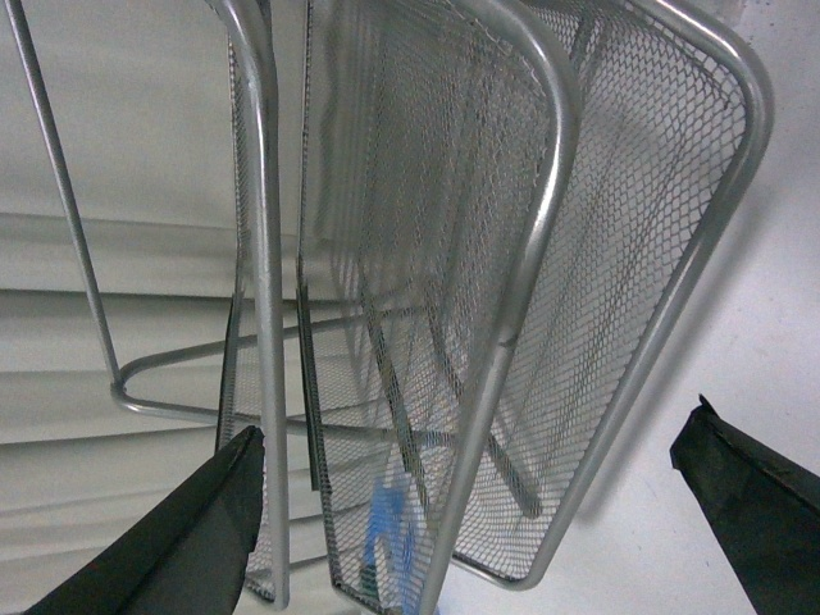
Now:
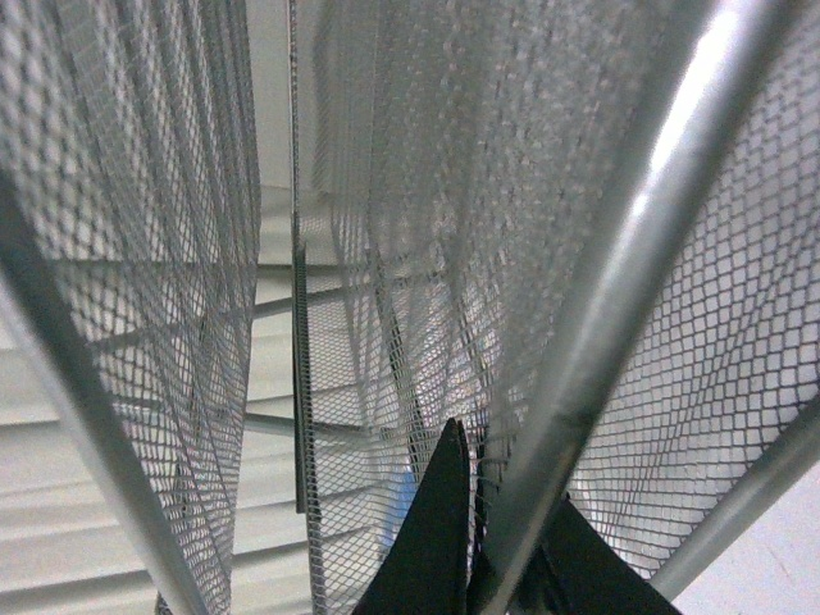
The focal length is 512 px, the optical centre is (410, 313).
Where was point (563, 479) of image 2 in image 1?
on the gripper
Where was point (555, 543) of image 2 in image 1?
on the gripper
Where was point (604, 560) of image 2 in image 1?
on the gripper
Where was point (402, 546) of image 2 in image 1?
on the gripper
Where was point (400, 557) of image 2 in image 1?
on the gripper
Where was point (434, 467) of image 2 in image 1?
on the gripper
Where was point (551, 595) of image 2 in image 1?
on the gripper
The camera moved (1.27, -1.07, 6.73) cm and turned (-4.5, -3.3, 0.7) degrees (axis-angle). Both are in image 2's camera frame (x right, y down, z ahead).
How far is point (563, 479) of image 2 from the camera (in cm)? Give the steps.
In image 1: it moves with the camera, so can't triangulate
Depth by eye ≈ 7.3 cm
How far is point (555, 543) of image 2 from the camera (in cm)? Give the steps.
In image 1: it moves with the camera, so can't triangulate
Depth by eye ≈ 6.6 cm
